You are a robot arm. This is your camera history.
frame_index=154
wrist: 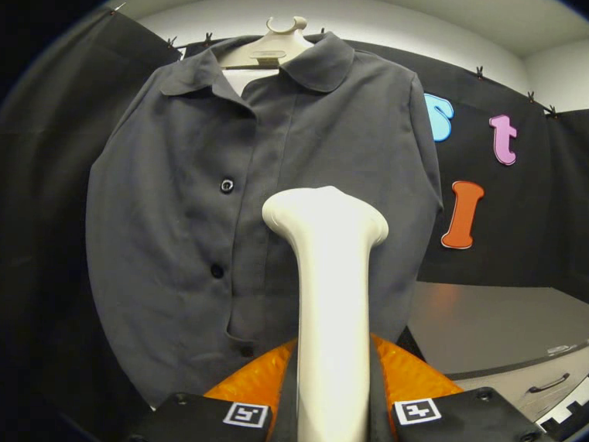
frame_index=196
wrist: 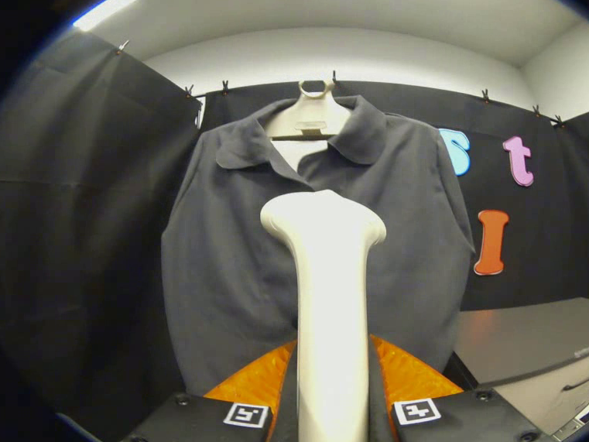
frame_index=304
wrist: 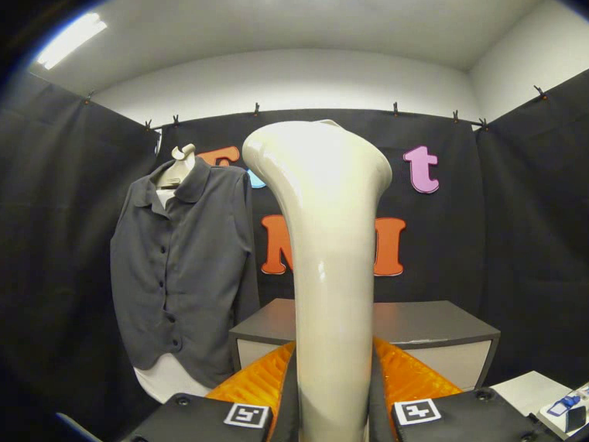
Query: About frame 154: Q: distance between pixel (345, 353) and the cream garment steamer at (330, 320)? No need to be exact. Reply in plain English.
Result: Straight-line distance, pixel (345, 353) to the cream garment steamer at (330, 320): 0.02 m.
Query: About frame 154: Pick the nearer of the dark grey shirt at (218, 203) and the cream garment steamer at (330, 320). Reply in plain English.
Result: Comparing the dark grey shirt at (218, 203) and the cream garment steamer at (330, 320), the smaller distance from the camera belongs to the cream garment steamer.
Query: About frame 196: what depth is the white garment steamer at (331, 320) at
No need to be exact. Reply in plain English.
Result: Looking through the camera, the white garment steamer at (331, 320) is about 0.11 m away.
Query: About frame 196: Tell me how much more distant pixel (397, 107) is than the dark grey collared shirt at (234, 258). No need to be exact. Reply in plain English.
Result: Depth-wise, pixel (397, 107) exceeds the dark grey collared shirt at (234, 258) by 0.70 m.
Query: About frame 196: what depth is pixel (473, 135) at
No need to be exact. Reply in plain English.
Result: Looking through the camera, pixel (473, 135) is about 0.93 m away.
